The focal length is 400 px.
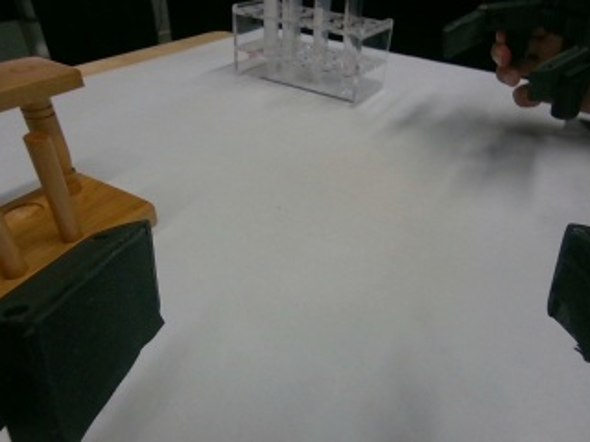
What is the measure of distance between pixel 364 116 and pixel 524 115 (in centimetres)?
18.1

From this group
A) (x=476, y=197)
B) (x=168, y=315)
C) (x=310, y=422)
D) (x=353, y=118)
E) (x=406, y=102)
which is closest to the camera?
(x=310, y=422)

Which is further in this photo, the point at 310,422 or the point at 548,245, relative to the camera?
the point at 548,245

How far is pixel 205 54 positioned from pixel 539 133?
413mm

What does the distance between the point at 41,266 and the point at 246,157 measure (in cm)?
16.3

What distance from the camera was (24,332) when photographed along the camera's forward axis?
0.06 meters

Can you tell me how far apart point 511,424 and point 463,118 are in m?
0.32

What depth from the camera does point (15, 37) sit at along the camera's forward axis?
1555 millimetres

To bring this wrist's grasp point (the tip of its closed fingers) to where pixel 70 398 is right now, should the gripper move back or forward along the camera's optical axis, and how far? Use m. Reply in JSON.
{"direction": "back", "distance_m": 0.050}

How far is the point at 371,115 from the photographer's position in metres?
0.40

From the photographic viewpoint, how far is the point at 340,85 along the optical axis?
0.43 m

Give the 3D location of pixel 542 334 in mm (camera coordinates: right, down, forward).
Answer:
(121, 55, 188)

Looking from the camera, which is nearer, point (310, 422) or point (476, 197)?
point (310, 422)

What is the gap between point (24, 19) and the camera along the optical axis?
4.967 feet

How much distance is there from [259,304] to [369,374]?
0.06 m

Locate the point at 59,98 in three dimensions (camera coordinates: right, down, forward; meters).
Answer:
(-0.223, -0.117, 0.390)

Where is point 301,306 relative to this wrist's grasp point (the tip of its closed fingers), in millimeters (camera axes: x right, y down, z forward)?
(-12, 34, 84)

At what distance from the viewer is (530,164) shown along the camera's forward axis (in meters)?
0.33

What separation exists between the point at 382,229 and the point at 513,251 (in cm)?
8.0

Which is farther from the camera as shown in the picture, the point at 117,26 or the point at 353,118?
the point at 117,26

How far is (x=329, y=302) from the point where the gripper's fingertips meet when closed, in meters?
0.09

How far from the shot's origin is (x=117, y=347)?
0.246 ft

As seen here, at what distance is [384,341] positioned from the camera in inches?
7.16

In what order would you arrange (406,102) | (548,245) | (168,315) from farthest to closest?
(406,102), (548,245), (168,315)

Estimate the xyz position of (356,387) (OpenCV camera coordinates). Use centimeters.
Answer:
(2.6, 6.9, 16.3)

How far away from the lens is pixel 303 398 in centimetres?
15.9

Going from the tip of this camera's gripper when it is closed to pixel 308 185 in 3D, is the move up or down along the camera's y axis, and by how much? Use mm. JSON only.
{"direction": "up", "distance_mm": 33}
